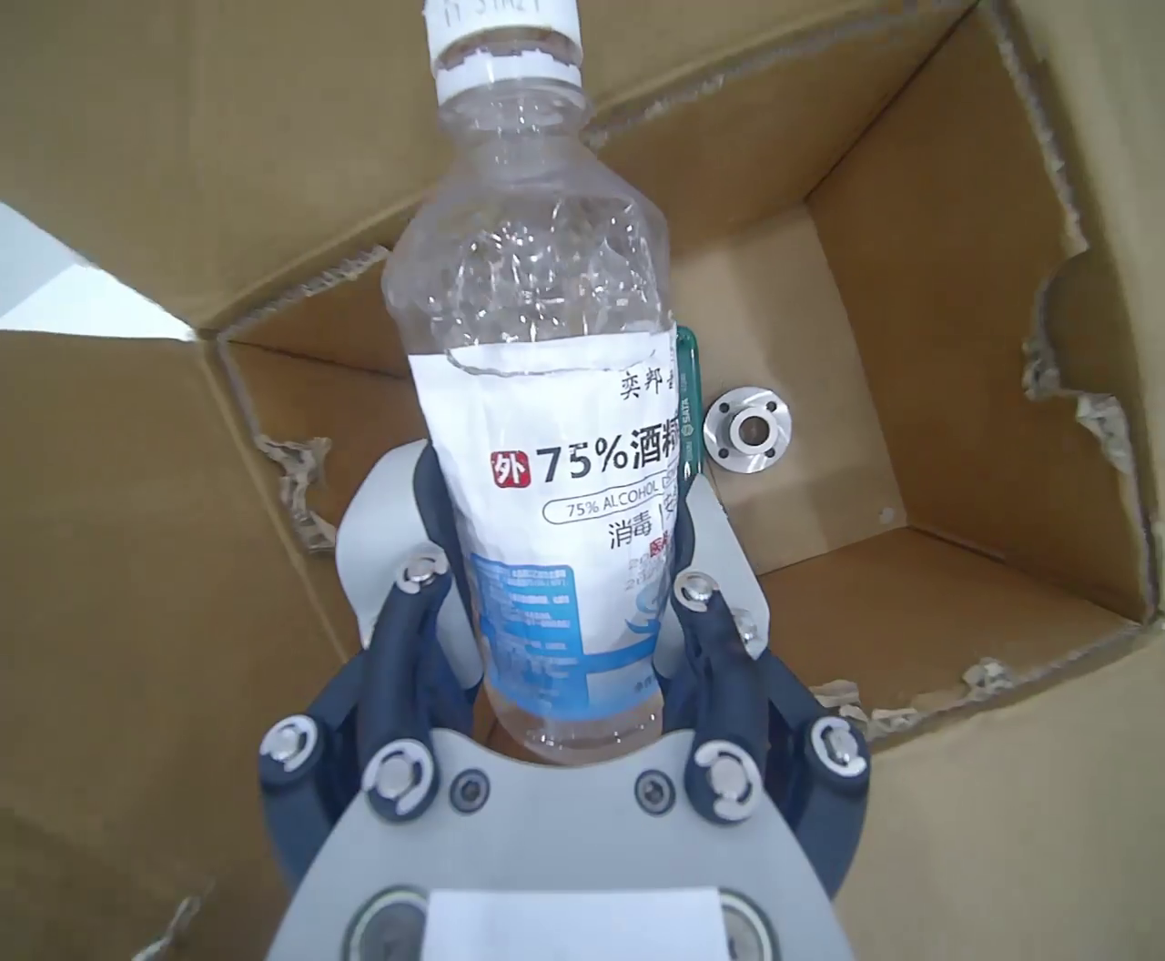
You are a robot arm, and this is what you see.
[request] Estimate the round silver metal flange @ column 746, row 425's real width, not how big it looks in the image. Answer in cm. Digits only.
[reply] 5.4
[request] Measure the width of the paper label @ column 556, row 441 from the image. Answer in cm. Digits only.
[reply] 5.2
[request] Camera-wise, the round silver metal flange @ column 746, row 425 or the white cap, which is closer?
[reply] white cap
